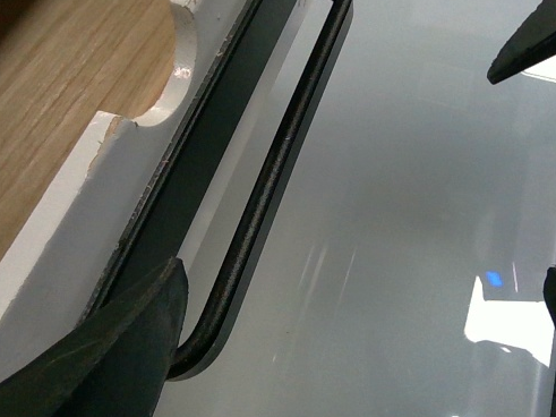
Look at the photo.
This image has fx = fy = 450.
fingers-to-handle seen at (290,130) vertical offset, gripper frame = 0.4 in up.
fingertips to the handle seen at (290,130) along approach axis = 2.2 in.
lateral correction for the handle seen at (290,130) = Left.
